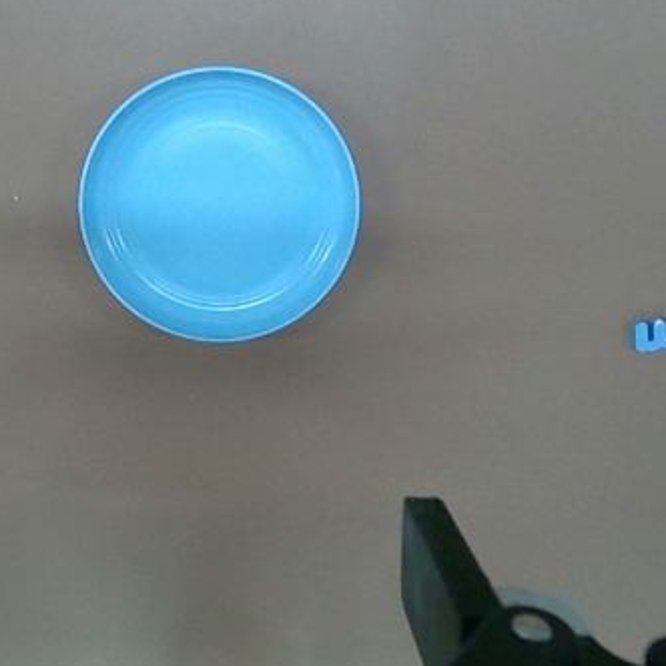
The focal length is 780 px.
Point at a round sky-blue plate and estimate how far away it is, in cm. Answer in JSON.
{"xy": [221, 193], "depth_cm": 56.7}
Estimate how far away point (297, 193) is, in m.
0.56
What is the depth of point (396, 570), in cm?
62.9
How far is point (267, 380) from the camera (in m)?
0.60
